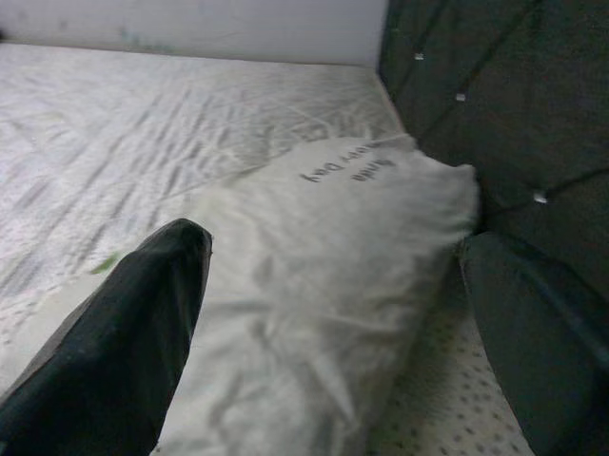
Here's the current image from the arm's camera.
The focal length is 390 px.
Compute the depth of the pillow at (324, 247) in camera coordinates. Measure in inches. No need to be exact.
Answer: 15
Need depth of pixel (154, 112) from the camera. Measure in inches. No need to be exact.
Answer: 38
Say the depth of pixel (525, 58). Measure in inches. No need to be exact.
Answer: 19
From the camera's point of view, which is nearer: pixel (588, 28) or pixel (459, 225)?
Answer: pixel (588, 28)
